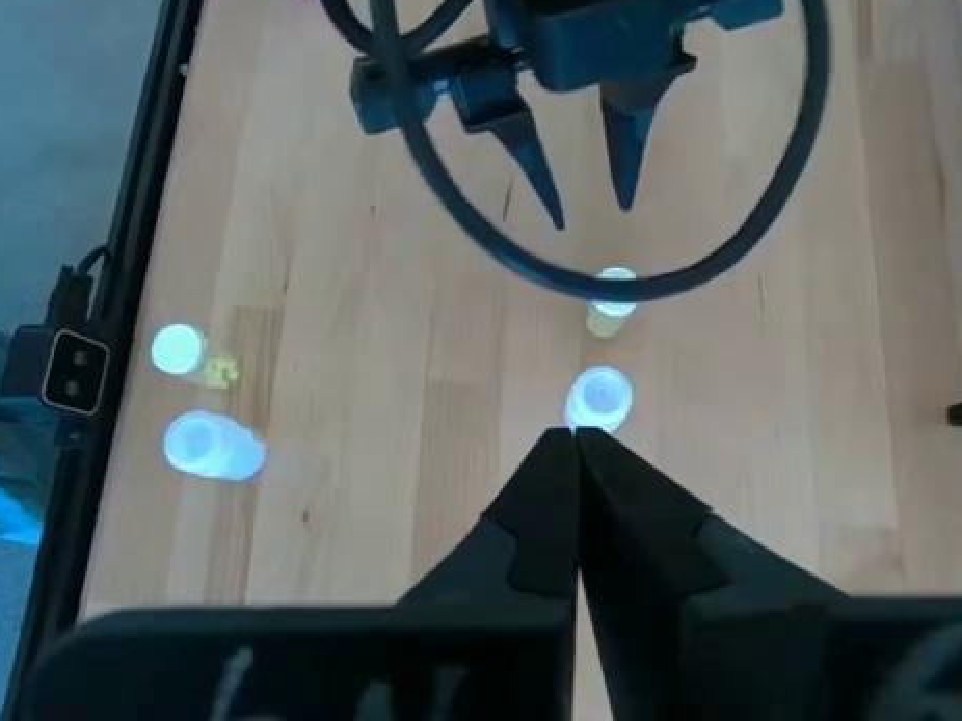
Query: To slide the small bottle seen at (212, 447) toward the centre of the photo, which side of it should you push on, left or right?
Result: Left.
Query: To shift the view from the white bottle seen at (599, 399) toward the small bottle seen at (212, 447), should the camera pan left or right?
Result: Left.
